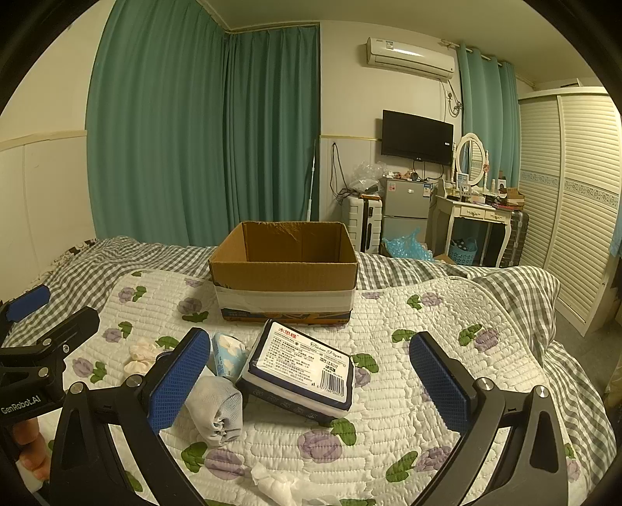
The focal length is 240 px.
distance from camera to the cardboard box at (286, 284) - 0.3 m.
